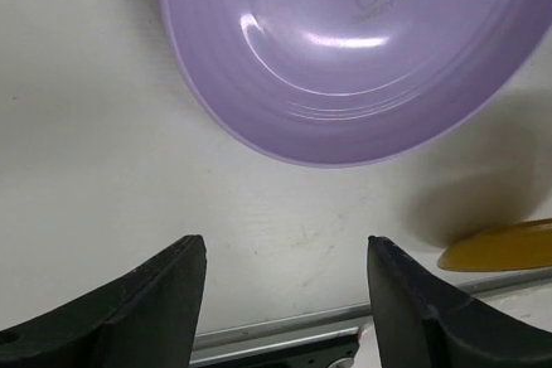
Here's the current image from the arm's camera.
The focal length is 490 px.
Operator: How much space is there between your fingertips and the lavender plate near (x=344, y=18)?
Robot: 0.129 m
